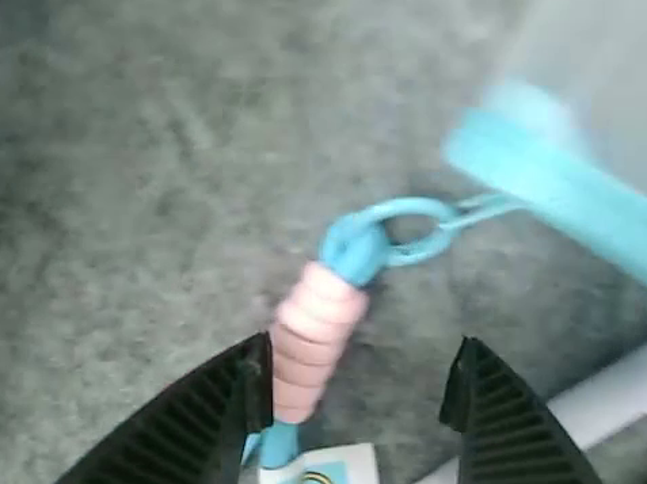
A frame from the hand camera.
Q: What's farther from the viewpoint: the point at x=221, y=446 or the point at x=453, y=334? Return JSON.
A: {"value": "point at x=453, y=334"}
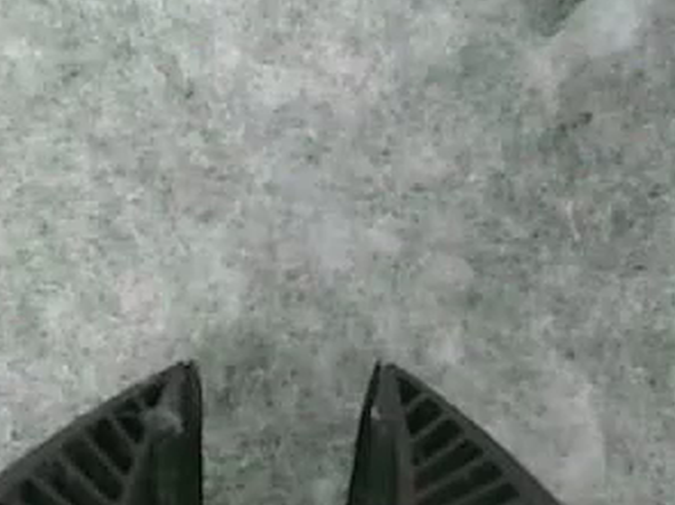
Q: What's farther from the viewpoint: the point at x=88, y=501 or the point at x=609, y=490? Return JSON.
A: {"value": "point at x=609, y=490"}
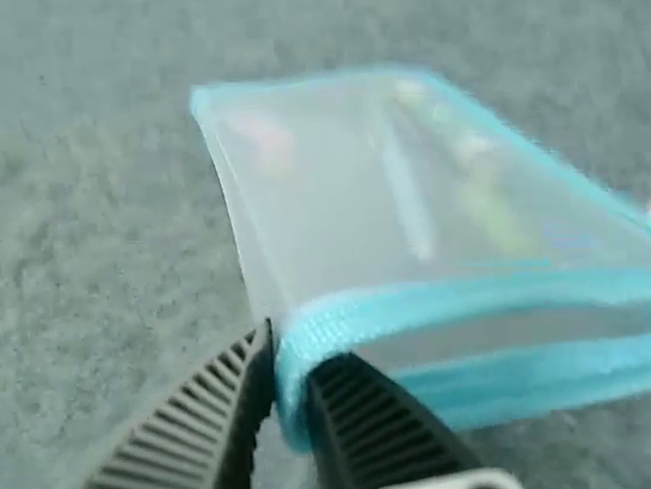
Q: What's farther from the viewpoint: the point at x=179, y=426 or the point at x=292, y=245? Return JSON.
A: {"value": "point at x=292, y=245"}
